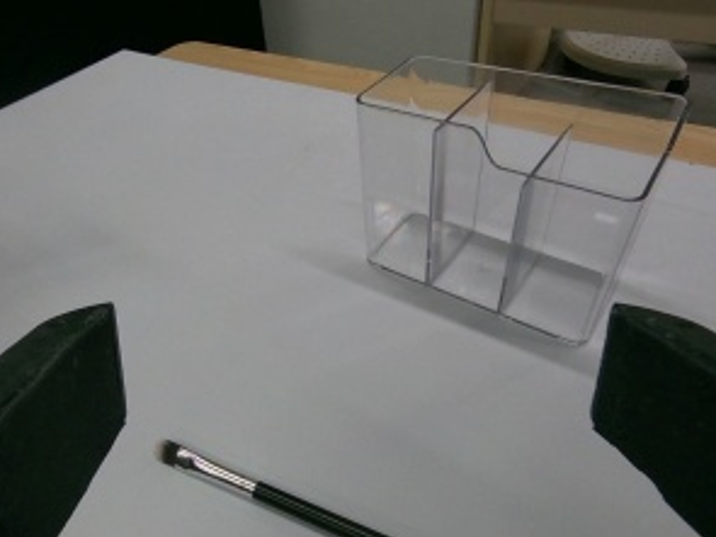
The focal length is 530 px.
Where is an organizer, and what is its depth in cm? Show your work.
Pixel: (462, 127)
Edges: (357, 114), (636, 225)
Span in pixels = √((636 − 357)² + (225 − 114)²) = 300 px
Physical span ≈ 12.7 cm
Depth = focal length × physical span / span in pixels = 530 × 12.7 / 300 = 22.4 cm
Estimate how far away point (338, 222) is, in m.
0.35
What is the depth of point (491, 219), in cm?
23.8
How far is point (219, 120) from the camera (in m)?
0.48
